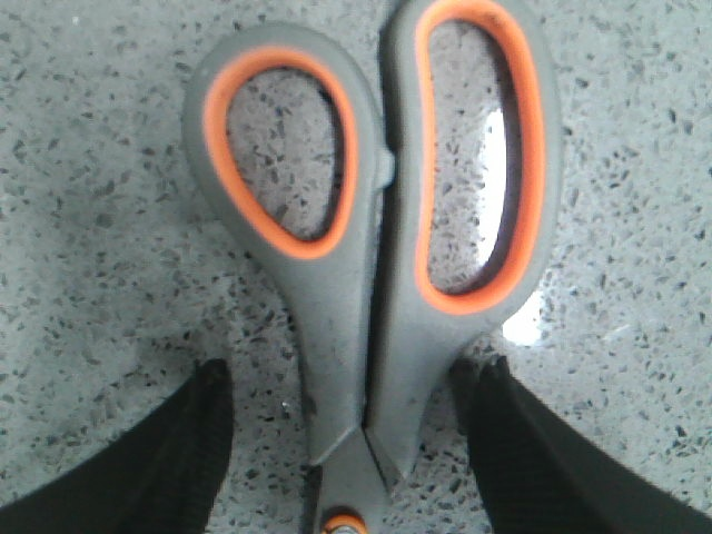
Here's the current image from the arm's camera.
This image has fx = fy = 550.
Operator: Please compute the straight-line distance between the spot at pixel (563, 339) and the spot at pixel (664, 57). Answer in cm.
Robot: 6.6
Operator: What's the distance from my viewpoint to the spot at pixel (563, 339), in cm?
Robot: 12.6
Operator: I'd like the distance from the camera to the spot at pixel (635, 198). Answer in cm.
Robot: 12.3
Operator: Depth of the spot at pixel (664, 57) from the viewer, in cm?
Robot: 12.0
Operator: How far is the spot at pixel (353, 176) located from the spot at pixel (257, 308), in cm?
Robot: 3.8
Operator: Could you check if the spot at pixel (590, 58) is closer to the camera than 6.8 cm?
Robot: No
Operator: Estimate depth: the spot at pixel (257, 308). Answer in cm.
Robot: 12.6
